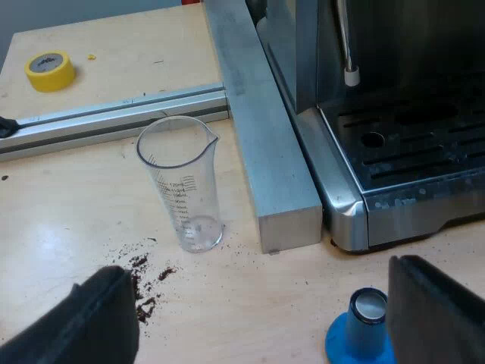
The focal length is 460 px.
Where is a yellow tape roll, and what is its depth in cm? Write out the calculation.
Pixel: (50, 70)
Edge pixels: (28, 79), (72, 65)
Apparent span = √((72 − 28)² + (79 − 65)²) = 46 px
Real span ≈ 5.5 cm
Depth = focal length × real span ÷ apparent span = 460 × 5.5 ÷ 46 = 55.0 cm
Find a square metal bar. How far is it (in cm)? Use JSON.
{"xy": [261, 129], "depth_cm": 41.9}
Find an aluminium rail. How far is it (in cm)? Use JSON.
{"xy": [106, 118], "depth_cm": 48.4}
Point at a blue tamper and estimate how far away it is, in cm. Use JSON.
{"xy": [362, 327], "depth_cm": 27.5}
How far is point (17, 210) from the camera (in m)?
0.45
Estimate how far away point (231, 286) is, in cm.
37.3
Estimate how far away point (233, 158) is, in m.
0.47
